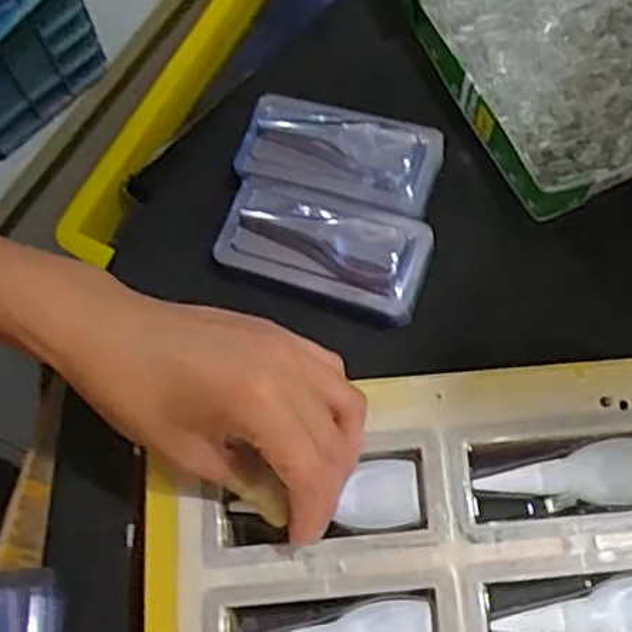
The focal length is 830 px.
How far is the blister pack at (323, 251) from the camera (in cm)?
44.4
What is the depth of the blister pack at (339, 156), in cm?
46.3
